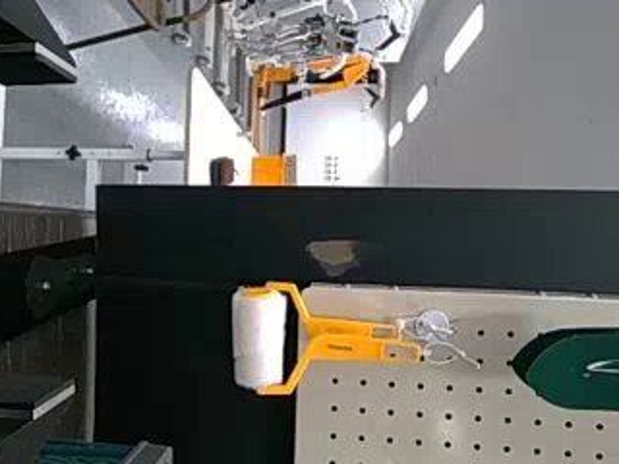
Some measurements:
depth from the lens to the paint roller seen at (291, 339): 47 centimeters
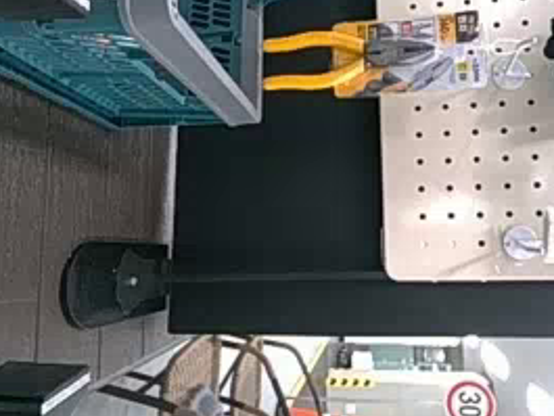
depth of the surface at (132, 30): 24 centimeters
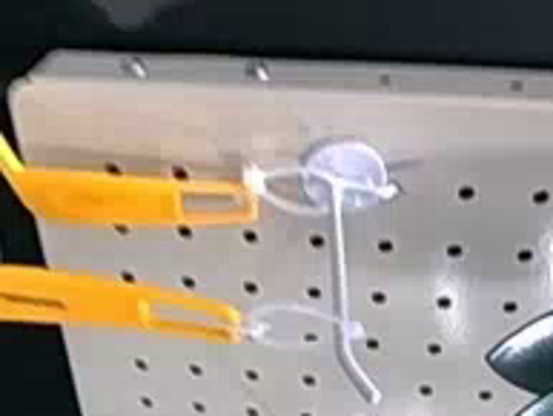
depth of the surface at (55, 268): 29 centimeters
